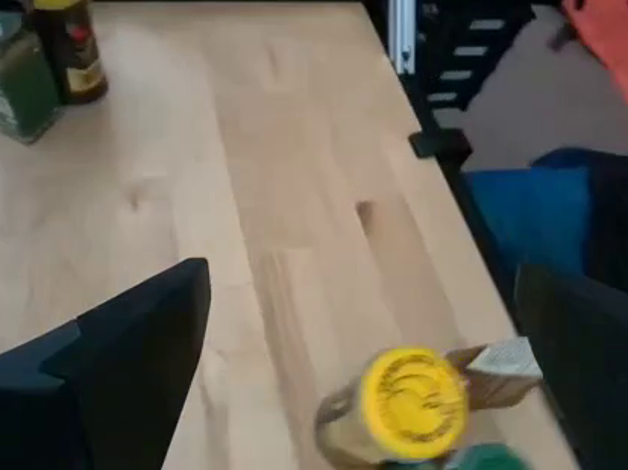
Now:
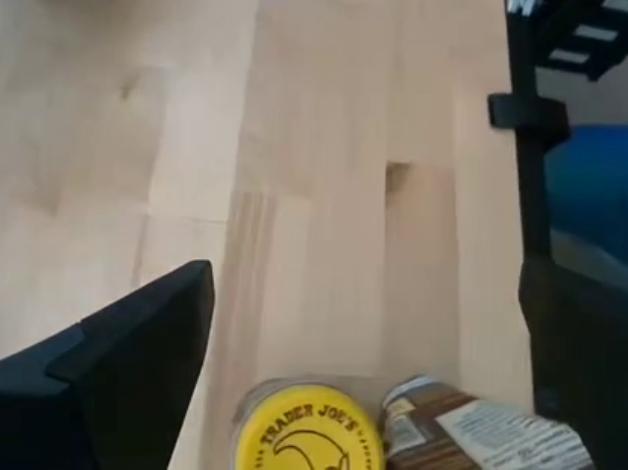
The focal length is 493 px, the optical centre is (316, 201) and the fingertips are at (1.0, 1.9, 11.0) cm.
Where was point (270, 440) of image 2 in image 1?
[387, 389]
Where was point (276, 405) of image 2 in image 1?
[380, 365]
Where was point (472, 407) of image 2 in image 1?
[486, 351]
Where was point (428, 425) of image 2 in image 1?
[465, 372]
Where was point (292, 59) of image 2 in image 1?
[256, 146]
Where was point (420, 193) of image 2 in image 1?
[386, 219]
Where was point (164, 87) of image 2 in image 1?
[165, 192]
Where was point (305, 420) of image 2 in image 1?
[401, 369]
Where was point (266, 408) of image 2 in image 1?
[373, 369]
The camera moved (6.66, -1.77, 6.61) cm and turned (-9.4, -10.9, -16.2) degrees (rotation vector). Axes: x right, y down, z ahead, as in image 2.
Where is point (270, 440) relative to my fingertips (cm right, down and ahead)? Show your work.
Same point in image 1: (387, 389)
Lens distortion: small
Without the rotation = (387, 389) rotated by (9.4, 10.9, 16.2) degrees = (435, 332)
Shift in x = 435 - 270 = 165 px
Pixels from centre = 435 - 316 = 119 px
Depth = (focal length * move right - pixels from centre * move ahead) / shift = (493 * 6.66 - 119 * 6.61) / 165 = (3283.38 - 786.59) / 165 = 2496.79 / 165 = 15.1 cm
Right of the camera = (x - centre x) * depth / focal length = (270 - 316) * 15.1 / 493 = -1.4 cm
Down from the camera = (y - centre y) * depth / focal length = (440 - 201) * 15.1 / 493 = 7.3 cm
From the fingertips = (right, down, depth) - fingertips = (-1.4, 7.3, 15.1) - (1.0, 1.9, 11.0) = (-2.4, 5.4, 4.1) cm
Between the fingers? no
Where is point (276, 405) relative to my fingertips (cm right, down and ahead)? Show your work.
Same point in image 1: (380, 365)
Lens distortion: small
Without the rotation = (380, 365) rotated by (9.4, 10.9, 16.2) degrees = (435, 308)
Shift in x = 435 - 276 = 159 px
Pixels from centre = 435 - 316 = 119 px
Depth = (focal length * move right - pixels from centre * move ahead) / shift = (493 * 6.66 - 119 * 6.61) / 159 = (3283.38 - 786.59) / 159 = 2496.79 / 159 = 15.7 cm
Right of the camera = (x - centre x) * depth / focal length = (276 - 316) * 15.7 / 493 = -1.3 cm
Down from the camera = (y - centre y) * depth / focal length = (405 - 201) * 15.7 / 493 = 6.5 cm
From the fingertips = (right, down, depth) - fingertips = (-1.3, 6.5, 15.7) - (1.0, 1.9, 11.0) = (-2.3, 4.6, 4.7) cm
Between the fingers? no
